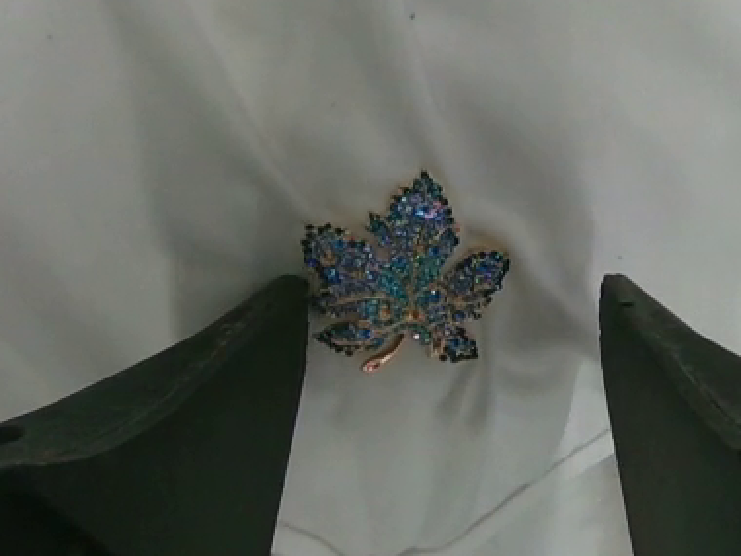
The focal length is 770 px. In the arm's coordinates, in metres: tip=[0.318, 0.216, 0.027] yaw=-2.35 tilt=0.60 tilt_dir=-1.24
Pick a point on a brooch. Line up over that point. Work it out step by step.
Brooch: pixel (387, 287)
Spot straight below the gripper: (440, 279)
Gap right in the image ≈ -0.011 m
Gap up in the image ≈ 0.000 m
Image right, in the arm's axes = (cos(yaw), sin(yaw)) = (cos(-2.35), sin(-2.35)) = (-0.703, -0.711)
Image up, in the arm's axes = (-sin(yaw), cos(yaw)) = (0.711, -0.703)
Move = gap right × image right + gap up × image up = -0.011 × (-0.703, -0.711) + 0.000 × (0.711, -0.703) = (0.008, 0.008) m
Target = tip + move = (0.318, 0.216) + (0.008, 0.008) = (0.326, 0.224) m
Length of the move = √(0.008² + 0.008²) = 0.011 m
Already lined up (within 0.02 m)? 0.011 < 0.02, so yes
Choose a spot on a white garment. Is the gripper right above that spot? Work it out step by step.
White garment: pixel (720, 8)
Spot straight below the gripper: (440, 279)
Gap right in the image ≈ 0.063 m
Gap up in the image ≈ 0.051 m
Image right, in the arm's axes = (cos(yaw), sin(yaw)) = (cos(-2.35), sin(-2.35)) = (-0.703, -0.711)
Image up, in the arm's axes = (-sin(yaw), cos(yaw)) = (0.711, -0.703)
Move = gap right × image right + gap up × image up = 0.063 × (-0.703, -0.711) + 0.051 × (0.711, -0.703) = (-0.008, -0.081) m
Target = tip + move = (0.318, 0.216) + (-0.008, -0.081) = (0.310, 0.135) m
Length of the move = √((-0.008)² + (-0.081)²) = 0.081 m
Lined up (within 0.02 m)? 0.081 ≥ 0.02, so no
